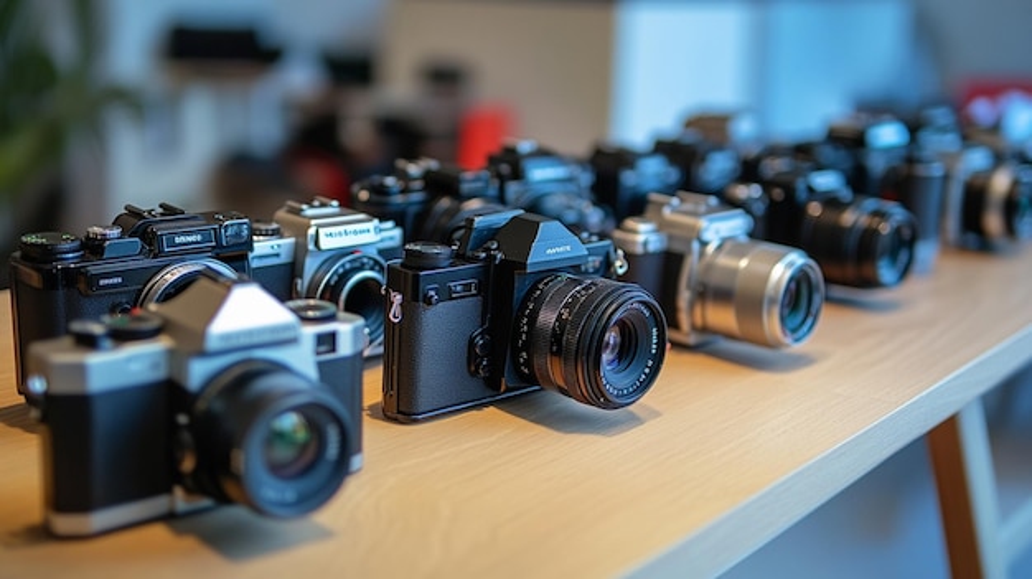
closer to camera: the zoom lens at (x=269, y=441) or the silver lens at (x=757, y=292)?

The zoom lens.

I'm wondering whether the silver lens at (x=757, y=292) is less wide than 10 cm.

Yes.

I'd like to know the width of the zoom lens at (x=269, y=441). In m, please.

That'd be about 0.059 m.

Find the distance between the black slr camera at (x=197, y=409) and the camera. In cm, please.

80.4 cm, roughly.

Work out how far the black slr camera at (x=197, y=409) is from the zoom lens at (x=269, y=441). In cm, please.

Approximately 3.3 cm.

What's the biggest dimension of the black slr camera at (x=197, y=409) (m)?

Roughly 0.134 m at its longest.

